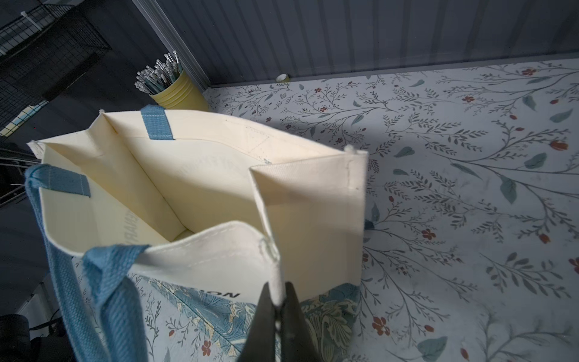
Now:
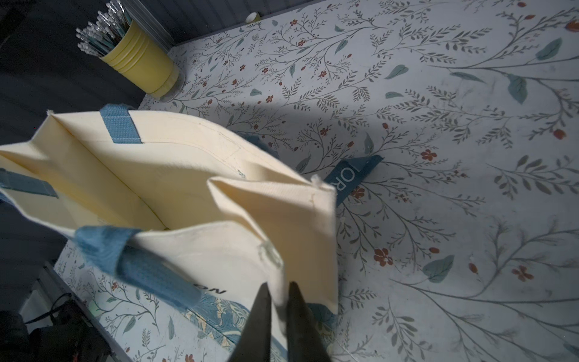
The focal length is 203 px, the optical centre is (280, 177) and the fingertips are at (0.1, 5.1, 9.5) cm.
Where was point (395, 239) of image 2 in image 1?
[394, 310]
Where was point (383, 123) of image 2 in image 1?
[389, 196]
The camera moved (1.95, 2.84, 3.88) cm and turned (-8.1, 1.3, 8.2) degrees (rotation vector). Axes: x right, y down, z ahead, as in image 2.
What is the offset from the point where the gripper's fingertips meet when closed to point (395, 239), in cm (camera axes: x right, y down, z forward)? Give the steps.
Same point in image 1: (394, 310)
Lens distortion: small, but non-square pixels can throw off triangulation
Depth by eye ≈ 22.9 cm
Right of the camera ≈ 13.0 cm
Down from the camera ≈ 6.5 cm
Offset = (right, down, depth) - fingertips = (13.0, 6.5, 22.9) - (0.1, 5.1, 9.5) = (12.9, 1.4, 13.4) cm
Between the fingers? no
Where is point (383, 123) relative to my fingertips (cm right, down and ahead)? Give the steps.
Same point in image 1: (389, 196)
Lens distortion: small, but non-square pixels can throw off triangulation
Depth by eye ≈ 28.2 cm
Right of the camera ≈ 14.3 cm
Down from the camera ≈ -7.0 cm
Offset = (right, down, depth) - fingertips = (14.3, -7.0, 28.2) - (0.1, 5.1, 9.5) = (14.2, -12.1, 18.7) cm
Between the fingers? no
